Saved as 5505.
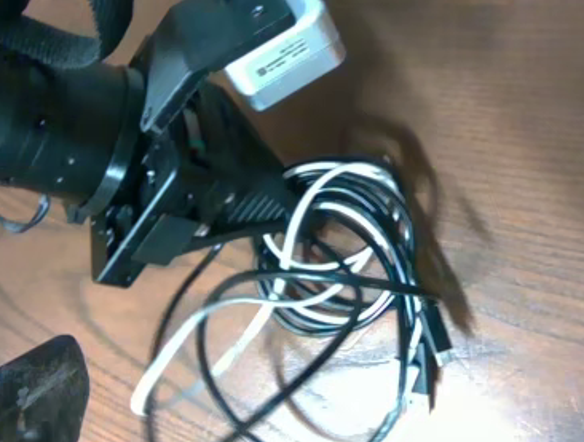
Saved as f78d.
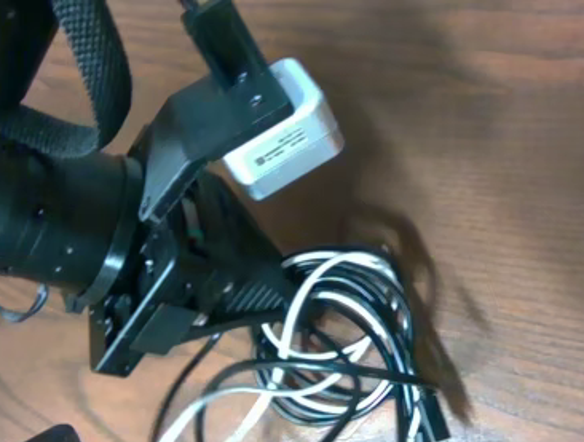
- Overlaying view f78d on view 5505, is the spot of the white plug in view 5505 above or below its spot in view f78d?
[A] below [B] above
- B
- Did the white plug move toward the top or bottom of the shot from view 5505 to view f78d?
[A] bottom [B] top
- A
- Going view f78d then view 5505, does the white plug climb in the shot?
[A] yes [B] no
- A
